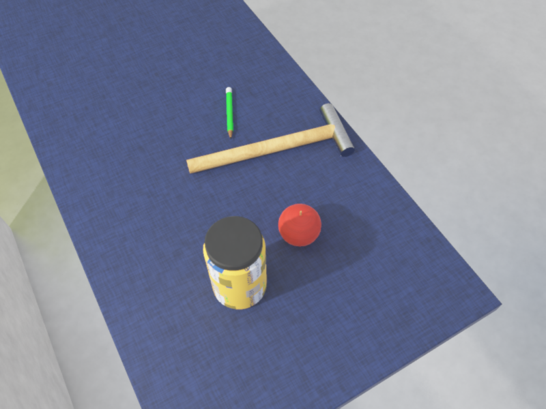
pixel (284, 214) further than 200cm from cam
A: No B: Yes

A

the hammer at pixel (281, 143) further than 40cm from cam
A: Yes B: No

A

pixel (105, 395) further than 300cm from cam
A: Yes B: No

B

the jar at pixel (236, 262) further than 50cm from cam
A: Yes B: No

A

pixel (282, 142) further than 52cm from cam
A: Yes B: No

A

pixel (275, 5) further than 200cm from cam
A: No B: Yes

B

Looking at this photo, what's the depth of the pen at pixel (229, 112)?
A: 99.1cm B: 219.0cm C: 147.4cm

A

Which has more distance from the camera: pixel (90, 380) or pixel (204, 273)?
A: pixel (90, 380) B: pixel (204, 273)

A

